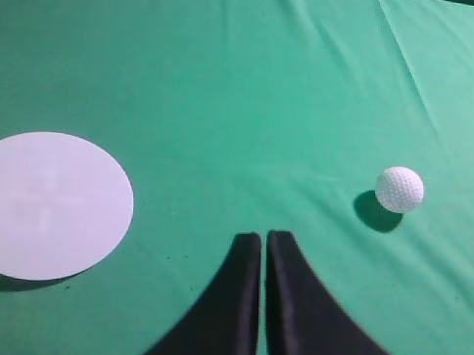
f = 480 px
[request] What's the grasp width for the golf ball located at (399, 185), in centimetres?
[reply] approx. 3.8 cm
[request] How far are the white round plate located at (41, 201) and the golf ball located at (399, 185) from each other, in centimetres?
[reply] approx. 27.6 cm
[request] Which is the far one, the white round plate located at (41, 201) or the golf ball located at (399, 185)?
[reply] the golf ball
